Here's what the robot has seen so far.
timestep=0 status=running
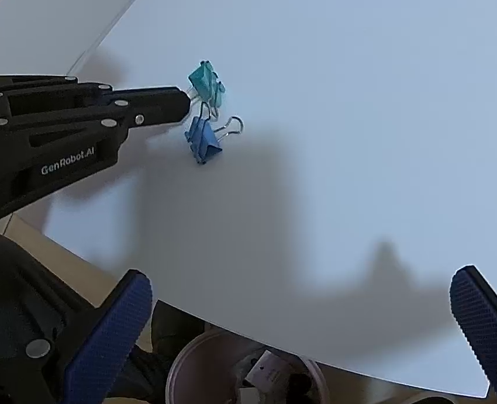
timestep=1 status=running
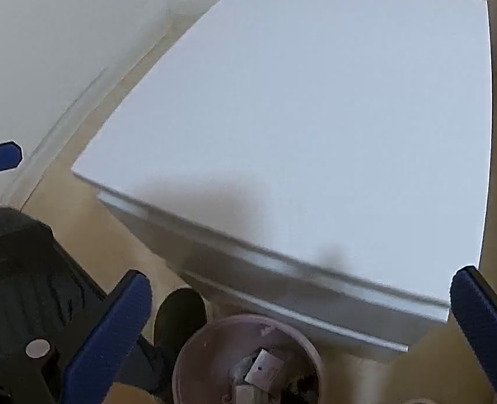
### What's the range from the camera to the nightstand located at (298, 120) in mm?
Roughly 283 millimetres.

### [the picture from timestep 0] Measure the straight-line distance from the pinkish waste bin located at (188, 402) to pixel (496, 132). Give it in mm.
Roughly 496 millimetres.

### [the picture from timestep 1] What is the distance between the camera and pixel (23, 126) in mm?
Roughly 988 millimetres.

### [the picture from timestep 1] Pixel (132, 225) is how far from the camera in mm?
Roughly 379 millimetres.

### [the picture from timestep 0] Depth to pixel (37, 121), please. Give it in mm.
Roughly 132 millimetres.

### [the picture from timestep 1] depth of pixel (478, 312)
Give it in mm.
Roughly 82 millimetres.

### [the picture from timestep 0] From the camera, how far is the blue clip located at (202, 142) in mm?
Roughly 201 millimetres.

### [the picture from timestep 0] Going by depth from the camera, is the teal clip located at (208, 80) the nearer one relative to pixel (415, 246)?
Nope.

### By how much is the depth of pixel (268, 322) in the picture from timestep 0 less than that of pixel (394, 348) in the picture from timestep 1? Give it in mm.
210 millimetres.

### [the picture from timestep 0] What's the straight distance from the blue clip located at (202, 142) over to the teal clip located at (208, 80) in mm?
Roughly 37 millimetres.

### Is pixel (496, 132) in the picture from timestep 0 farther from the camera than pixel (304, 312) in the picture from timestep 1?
Nope.

